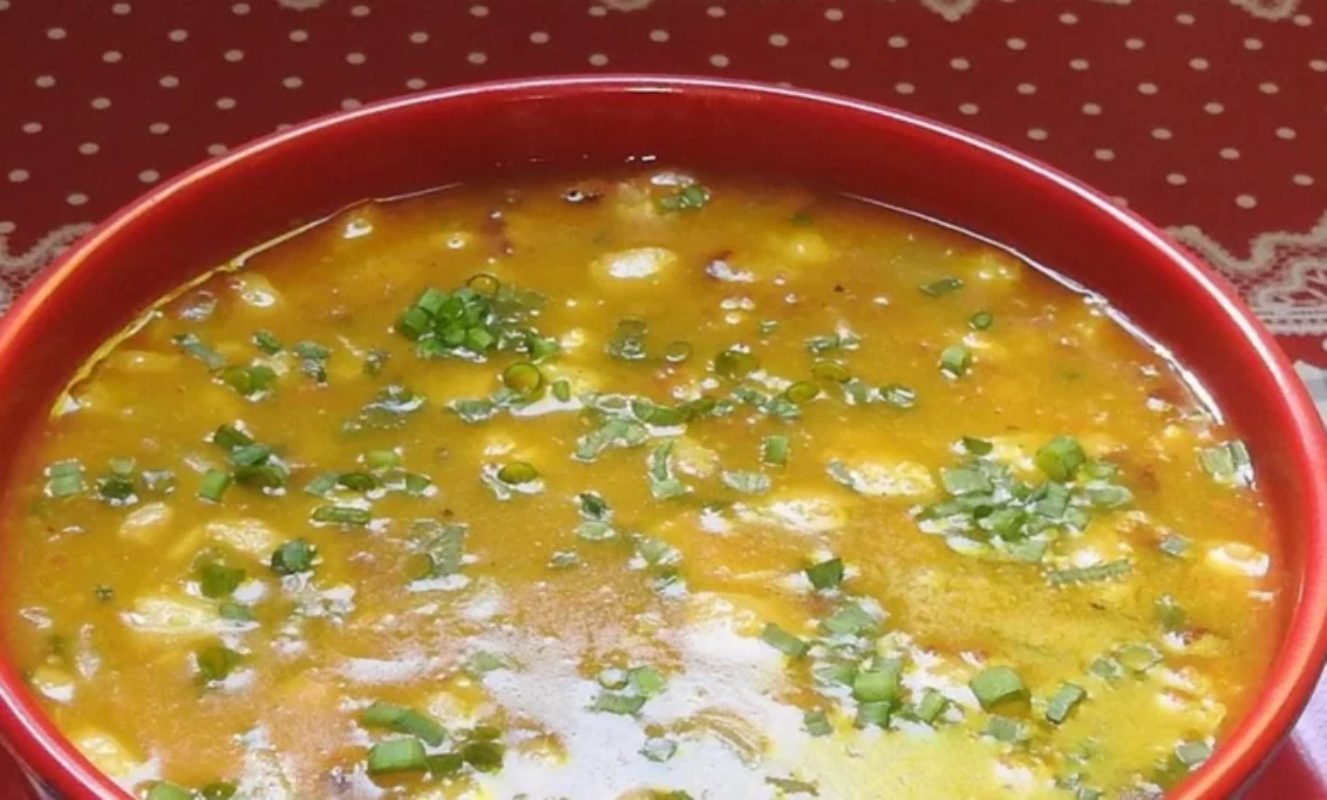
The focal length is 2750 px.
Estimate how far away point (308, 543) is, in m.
0.376
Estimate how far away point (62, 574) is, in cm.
37.3
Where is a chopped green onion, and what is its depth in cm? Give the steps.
Location: (404, 722)
Edge pixels: (364, 710), (446, 736)
Apparent size = √((446 − 364)² + (736 − 710)²) = 86 px
True size ≈ 1.1 cm
Depth = focal length × true size / apparent size = 2750 × 1.1 / 86 = 35.2 cm
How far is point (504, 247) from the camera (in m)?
0.427
